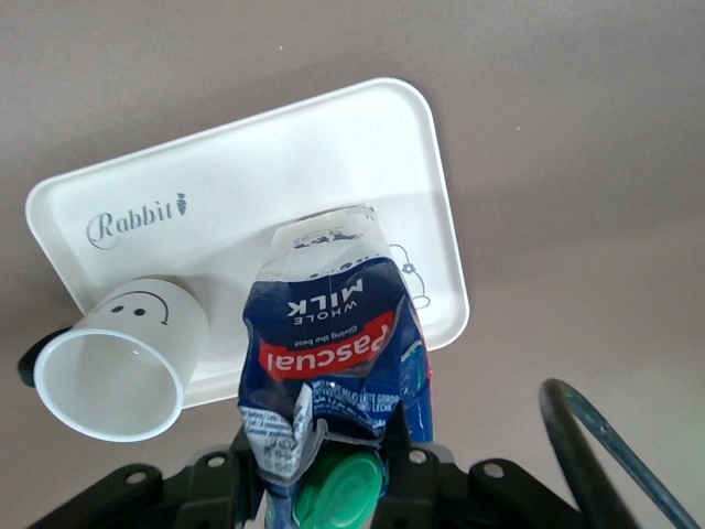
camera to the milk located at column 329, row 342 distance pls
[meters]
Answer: approx. 0.129 meters
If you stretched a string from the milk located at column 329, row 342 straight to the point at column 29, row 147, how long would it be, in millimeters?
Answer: approx. 308 millimeters
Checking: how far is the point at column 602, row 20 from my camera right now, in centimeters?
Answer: approx. 27.8 centimeters
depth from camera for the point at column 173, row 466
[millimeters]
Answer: approx. 435 millimeters
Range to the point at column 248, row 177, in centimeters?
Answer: approx. 31.2 centimeters
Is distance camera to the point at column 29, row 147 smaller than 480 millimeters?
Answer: yes
